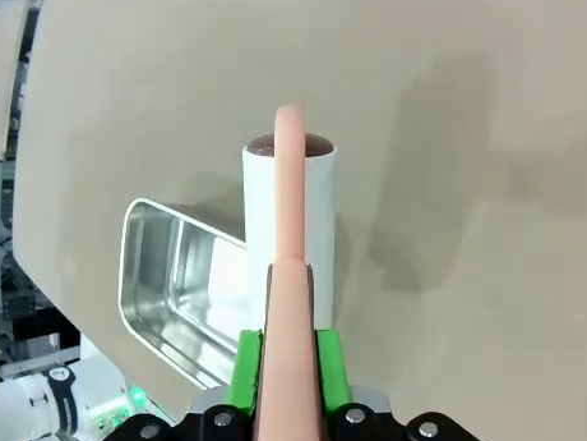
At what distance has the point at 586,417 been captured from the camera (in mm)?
220

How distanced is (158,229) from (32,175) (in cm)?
42.4

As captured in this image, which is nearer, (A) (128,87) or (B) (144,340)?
(B) (144,340)

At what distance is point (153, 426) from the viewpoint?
0.322ft

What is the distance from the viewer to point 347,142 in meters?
0.319

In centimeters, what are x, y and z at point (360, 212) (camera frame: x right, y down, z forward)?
(4.6, -0.5, 31.5)

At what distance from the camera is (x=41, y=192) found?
2.181ft

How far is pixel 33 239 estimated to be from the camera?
2.288ft

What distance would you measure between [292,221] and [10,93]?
66.06 inches

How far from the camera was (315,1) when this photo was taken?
32.9 centimetres

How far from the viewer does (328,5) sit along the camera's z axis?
32.3cm

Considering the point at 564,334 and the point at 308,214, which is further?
the point at 564,334

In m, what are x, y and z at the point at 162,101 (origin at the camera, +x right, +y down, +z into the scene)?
(-0.133, -0.122, 0.450)

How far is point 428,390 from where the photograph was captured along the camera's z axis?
0.286 metres

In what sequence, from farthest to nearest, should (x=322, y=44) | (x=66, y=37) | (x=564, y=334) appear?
(x=66, y=37)
(x=322, y=44)
(x=564, y=334)

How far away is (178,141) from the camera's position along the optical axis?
43.5cm

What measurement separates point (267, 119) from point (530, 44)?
0.677 ft

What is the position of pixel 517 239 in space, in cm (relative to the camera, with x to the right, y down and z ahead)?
(13.1, 1.0, 25.0)

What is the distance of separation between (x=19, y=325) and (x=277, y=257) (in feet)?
6.356

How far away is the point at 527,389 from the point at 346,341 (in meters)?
0.133

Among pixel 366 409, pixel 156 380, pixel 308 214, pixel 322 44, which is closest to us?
pixel 366 409

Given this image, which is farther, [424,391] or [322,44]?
[322,44]

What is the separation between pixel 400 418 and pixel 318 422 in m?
0.225
